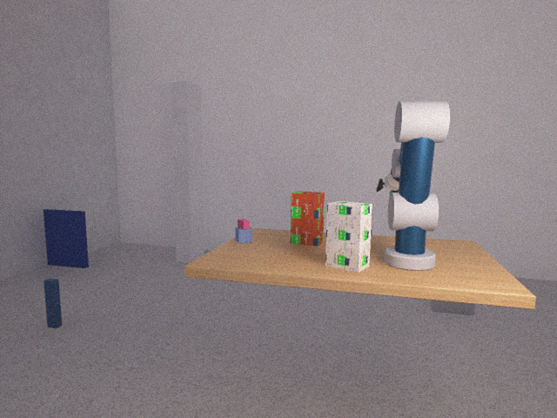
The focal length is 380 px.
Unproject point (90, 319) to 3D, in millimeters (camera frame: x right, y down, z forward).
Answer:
(-1105, 650, 2292)

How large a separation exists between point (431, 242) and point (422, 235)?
0.330 meters

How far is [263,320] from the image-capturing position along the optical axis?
7.471ft

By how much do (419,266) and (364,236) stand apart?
0.528 ft

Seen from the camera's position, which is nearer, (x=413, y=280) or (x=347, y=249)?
(x=413, y=280)

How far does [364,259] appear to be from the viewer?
96.7 centimetres

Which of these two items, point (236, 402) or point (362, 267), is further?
point (236, 402)

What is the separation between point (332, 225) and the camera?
3.196ft

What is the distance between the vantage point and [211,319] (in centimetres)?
229.0

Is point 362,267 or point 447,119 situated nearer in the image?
point 447,119

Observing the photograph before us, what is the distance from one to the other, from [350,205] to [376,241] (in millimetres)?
395

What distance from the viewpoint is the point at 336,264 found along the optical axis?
38.60 inches

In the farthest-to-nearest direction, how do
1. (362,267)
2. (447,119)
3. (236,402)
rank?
(236,402) > (362,267) > (447,119)

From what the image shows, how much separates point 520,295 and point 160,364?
1.559 m

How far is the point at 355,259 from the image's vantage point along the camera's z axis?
946 mm

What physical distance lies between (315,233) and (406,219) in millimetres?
331

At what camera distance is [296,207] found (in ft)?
4.008

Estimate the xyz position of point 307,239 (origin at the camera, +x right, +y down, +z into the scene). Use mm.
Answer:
(95, 100, 1224)

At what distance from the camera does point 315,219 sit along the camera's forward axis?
47.49 inches

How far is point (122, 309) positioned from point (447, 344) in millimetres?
1918

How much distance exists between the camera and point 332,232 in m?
0.976

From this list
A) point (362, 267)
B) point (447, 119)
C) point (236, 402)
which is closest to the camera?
point (447, 119)

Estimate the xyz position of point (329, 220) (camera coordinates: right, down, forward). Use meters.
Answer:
(0.132, 0.031, 0.979)
